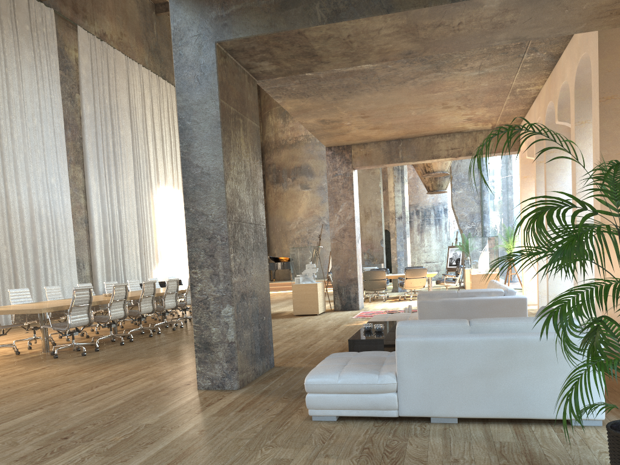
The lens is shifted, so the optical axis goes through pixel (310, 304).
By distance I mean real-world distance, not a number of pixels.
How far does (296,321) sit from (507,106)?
5704mm

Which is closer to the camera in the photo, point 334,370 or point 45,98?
point 334,370

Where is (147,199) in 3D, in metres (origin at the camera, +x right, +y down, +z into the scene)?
(-5.92, -3.82, 19.37)

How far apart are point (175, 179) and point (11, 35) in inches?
336

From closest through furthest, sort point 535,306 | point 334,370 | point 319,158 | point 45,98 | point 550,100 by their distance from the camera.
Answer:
point 334,370 → point 550,100 → point 535,306 → point 45,98 → point 319,158

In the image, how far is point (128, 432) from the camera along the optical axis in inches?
157

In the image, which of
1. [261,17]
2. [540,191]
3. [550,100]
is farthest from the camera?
[540,191]

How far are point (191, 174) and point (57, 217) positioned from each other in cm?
1144

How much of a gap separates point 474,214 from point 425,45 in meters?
13.4

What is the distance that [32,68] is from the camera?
1411 cm

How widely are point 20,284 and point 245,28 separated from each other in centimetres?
1114

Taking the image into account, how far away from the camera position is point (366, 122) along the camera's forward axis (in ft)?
34.1

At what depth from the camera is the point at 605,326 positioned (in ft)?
8.37

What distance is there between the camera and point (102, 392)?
5403 millimetres

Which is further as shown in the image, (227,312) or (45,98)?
(45,98)

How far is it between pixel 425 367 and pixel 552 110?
668 centimetres

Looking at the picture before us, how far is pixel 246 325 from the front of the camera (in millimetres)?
5398

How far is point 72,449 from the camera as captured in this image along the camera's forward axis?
3.67m

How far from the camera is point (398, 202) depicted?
715 inches

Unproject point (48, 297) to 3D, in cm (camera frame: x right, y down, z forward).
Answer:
(-484, -13, 986)

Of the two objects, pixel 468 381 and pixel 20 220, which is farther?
pixel 20 220

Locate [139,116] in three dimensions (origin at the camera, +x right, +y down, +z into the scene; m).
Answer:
(-6.12, -6.75, 19.11)

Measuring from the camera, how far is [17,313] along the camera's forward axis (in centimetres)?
752
